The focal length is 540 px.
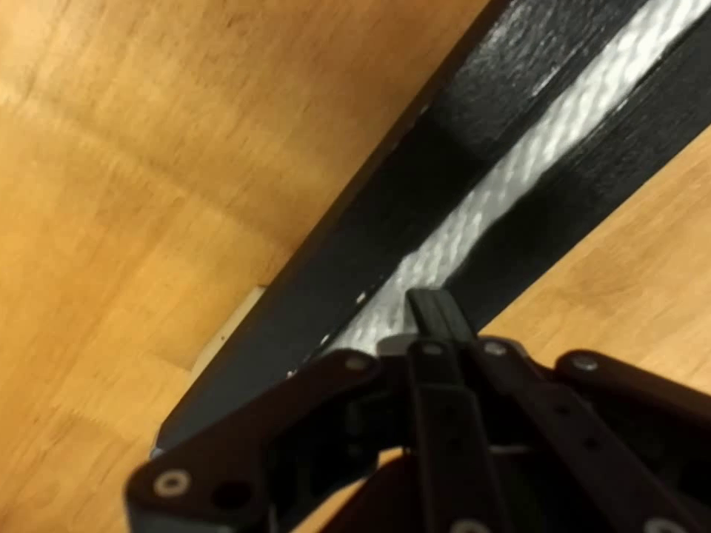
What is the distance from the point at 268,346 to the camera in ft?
0.616

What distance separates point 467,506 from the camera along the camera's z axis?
7.2cm

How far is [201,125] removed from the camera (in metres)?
0.201

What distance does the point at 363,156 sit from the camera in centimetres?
21.2

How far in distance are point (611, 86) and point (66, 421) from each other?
29.9 cm

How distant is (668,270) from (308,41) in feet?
0.618

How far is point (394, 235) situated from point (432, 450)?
8.7 centimetres

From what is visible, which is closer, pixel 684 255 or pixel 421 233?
pixel 421 233

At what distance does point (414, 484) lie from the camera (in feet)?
0.282

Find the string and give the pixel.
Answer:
(526, 159)

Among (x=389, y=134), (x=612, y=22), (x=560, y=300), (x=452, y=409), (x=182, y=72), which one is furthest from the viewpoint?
(x=560, y=300)

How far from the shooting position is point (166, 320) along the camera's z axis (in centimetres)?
25.4

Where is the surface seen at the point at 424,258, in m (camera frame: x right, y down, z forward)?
(0.021, -0.002, 0.170)

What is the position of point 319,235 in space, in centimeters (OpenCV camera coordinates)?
(-1.1, -1.0, 16.8)

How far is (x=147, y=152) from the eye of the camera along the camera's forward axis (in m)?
0.206

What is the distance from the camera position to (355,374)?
0.116 m

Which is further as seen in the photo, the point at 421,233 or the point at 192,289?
the point at 192,289

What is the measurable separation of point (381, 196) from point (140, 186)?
0.361 ft
